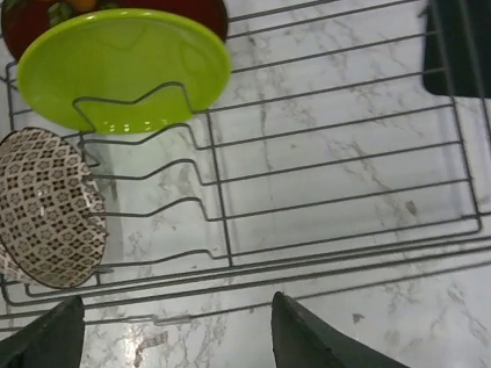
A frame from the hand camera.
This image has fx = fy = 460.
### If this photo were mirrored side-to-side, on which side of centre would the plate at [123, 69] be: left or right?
Right

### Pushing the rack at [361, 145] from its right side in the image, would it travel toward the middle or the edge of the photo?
The middle

